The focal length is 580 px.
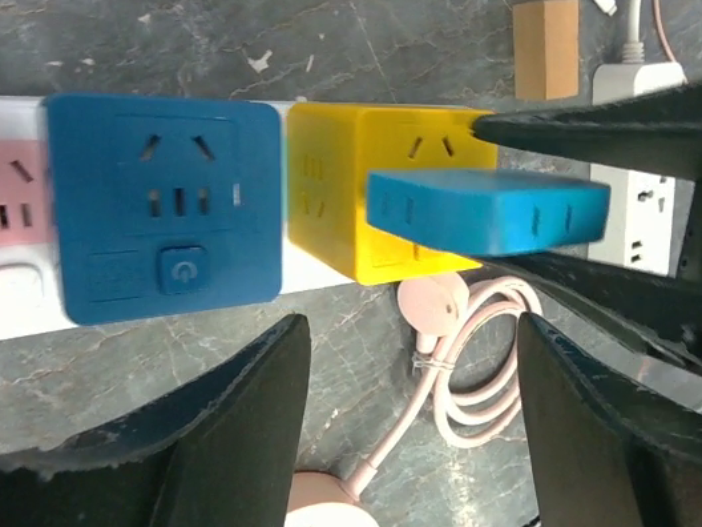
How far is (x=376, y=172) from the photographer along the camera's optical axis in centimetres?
17.1

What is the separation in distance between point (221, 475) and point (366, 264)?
113 mm

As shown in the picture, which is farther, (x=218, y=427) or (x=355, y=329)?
(x=355, y=329)

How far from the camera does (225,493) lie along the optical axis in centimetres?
8.5

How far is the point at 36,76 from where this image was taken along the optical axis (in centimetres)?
21.6

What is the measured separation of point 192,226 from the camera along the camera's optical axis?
16.4 centimetres

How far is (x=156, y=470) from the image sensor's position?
6.4 centimetres

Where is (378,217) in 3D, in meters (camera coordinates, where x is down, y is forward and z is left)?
(-0.013, 0.168, -0.008)

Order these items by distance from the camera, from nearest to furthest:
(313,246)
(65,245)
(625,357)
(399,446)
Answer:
(65,245), (313,246), (399,446), (625,357)

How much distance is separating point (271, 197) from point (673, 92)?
112 millimetres

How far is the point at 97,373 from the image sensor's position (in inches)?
9.97

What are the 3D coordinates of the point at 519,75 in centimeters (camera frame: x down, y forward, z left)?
(-10.5, 30.9, -9.4)

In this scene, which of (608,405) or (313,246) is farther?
(313,246)

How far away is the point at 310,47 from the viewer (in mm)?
257

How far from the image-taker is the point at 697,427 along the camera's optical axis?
73 millimetres

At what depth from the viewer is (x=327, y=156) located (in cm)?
19.6

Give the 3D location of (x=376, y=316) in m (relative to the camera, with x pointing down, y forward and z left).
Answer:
(0.028, 0.311, -0.015)

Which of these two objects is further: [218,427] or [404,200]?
[404,200]

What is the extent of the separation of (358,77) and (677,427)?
0.230m

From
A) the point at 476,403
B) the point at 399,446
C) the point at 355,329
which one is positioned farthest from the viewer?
the point at 476,403

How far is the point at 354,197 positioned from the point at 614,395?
4.45 inches

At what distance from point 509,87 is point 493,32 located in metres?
0.031

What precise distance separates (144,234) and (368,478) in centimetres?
21.8
